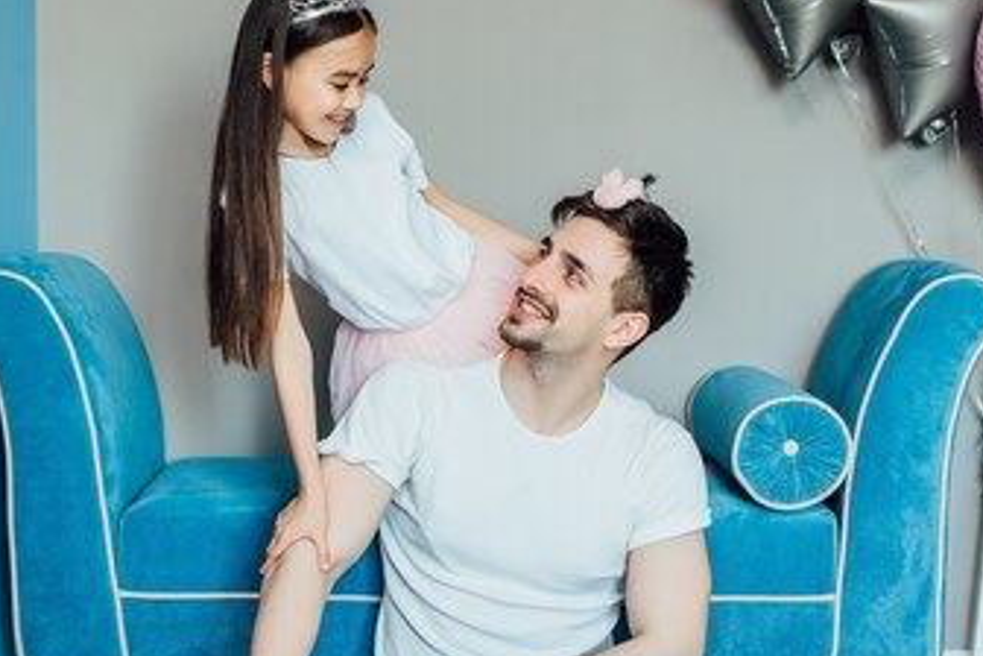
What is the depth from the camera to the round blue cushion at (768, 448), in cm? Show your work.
Edge pixels: (689, 393), (844, 483)
True size across the view ≈ 26.7 cm
Size in pixels = √((844 − 689)² + (483 − 393)²) = 179 px
Focal length ≈ 1580 px
Distance from the camera = focal length × true size / size in pixels = 1580 × 26.7 / 179 = 235.7 cm
